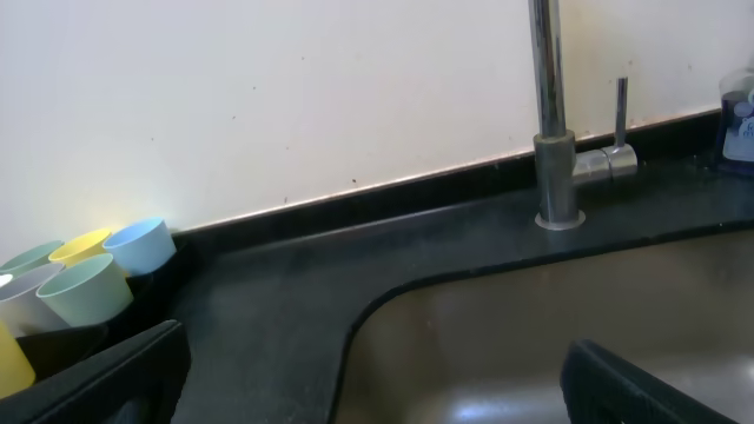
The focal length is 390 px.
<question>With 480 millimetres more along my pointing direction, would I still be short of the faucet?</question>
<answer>No</answer>
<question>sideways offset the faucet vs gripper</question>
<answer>Right: 183 millimetres</answer>
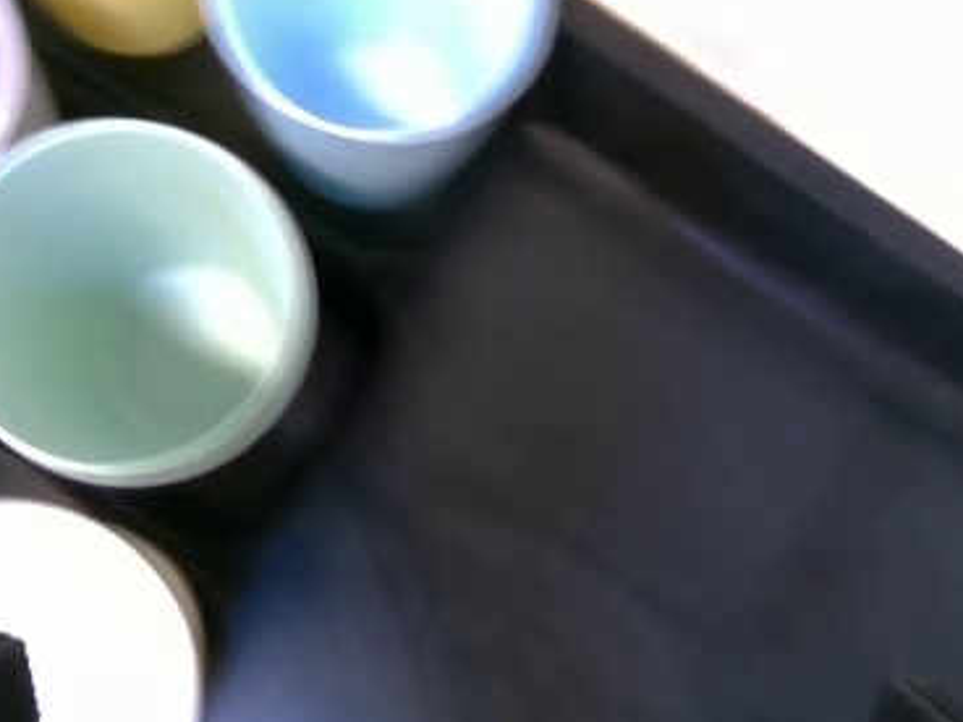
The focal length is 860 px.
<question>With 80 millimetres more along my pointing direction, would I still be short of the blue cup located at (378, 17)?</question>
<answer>Yes</answer>
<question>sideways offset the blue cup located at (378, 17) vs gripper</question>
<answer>Left: 21 millimetres</answer>
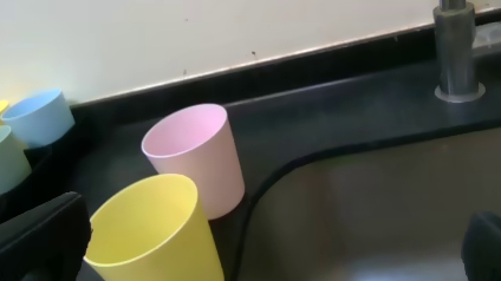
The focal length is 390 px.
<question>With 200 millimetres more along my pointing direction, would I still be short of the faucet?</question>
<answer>Yes</answer>
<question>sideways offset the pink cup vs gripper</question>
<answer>Left: 89 millimetres</answer>
